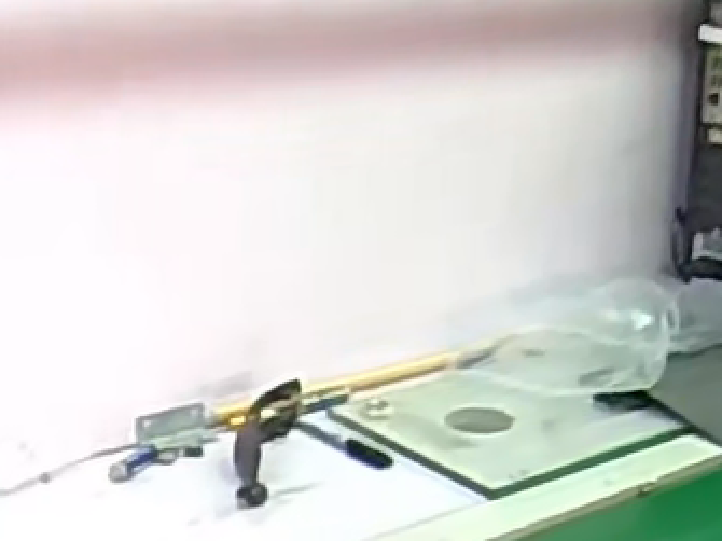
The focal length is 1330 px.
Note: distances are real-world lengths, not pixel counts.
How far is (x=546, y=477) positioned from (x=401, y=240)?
314 mm

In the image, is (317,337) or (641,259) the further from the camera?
(641,259)

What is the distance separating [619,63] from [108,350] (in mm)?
570

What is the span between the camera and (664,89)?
1296 mm

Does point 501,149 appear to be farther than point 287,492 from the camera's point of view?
Yes

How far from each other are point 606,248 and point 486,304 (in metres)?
0.147

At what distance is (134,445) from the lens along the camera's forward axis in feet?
3.386

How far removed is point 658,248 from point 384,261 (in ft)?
0.998

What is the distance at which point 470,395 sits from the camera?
1128 millimetres

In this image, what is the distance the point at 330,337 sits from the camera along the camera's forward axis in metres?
1.143

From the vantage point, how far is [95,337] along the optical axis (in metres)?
1.026

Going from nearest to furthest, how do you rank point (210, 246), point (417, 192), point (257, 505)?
point (257, 505), point (210, 246), point (417, 192)

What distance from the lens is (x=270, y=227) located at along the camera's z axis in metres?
1.105

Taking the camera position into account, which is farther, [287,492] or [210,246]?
[210,246]

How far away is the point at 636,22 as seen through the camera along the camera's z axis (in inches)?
50.34

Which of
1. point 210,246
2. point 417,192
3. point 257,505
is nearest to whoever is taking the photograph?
point 257,505

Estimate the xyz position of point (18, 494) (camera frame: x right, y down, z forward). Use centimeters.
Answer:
(-24.5, 16.1, 95.9)

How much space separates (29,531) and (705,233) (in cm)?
72.4

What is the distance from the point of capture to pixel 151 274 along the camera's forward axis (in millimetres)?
1045

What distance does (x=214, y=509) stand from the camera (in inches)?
36.88

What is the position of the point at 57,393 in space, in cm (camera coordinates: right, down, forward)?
(-22.9, 9.3, 101.2)

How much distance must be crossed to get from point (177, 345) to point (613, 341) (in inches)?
15.39

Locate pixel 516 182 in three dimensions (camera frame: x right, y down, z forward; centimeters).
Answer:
(14.6, -8.3, 124.4)
